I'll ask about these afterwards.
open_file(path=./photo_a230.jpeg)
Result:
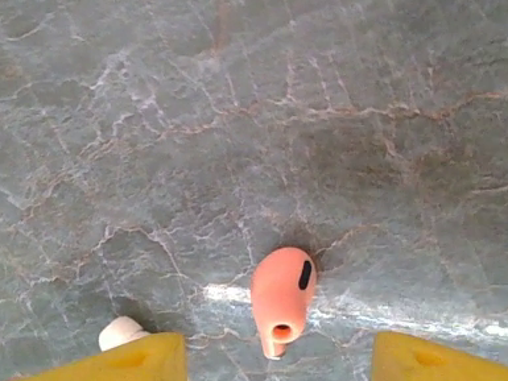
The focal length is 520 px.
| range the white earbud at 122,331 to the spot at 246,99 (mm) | 76 |
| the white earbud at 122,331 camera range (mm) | 150 |
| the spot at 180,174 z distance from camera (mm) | 137 |
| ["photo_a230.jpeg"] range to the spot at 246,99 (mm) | 124 |
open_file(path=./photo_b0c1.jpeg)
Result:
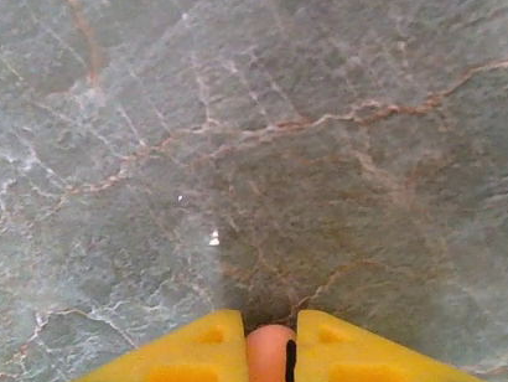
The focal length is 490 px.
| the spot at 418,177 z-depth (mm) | 76 |
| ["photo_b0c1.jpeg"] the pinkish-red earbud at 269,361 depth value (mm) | 88 |
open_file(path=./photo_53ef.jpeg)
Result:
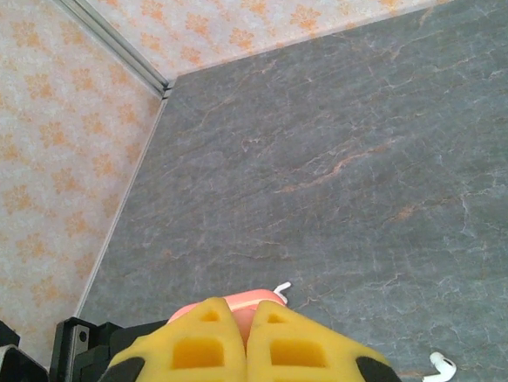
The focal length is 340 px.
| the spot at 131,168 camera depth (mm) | 831 |
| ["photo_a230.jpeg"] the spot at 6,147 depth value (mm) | 156 |
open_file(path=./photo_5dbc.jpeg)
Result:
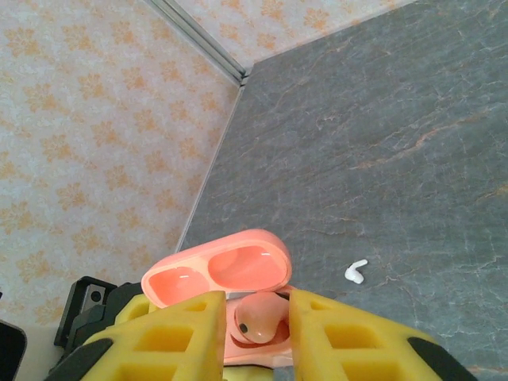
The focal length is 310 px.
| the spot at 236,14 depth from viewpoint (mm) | 694 |
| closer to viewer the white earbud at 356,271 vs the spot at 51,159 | white earbud at 356,271 |
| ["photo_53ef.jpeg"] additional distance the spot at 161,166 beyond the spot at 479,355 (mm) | 388 |
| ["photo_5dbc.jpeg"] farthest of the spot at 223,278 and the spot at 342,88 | spot at 342,88 |
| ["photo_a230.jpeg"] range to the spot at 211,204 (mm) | 136 |
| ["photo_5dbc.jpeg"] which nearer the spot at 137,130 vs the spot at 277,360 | spot at 277,360 |
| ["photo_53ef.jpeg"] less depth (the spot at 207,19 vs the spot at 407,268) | spot at 407,268 |
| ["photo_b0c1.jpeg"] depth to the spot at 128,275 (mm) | 101 |
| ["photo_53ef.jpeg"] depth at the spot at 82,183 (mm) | 726 |
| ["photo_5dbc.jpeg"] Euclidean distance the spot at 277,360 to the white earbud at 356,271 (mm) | 299 |
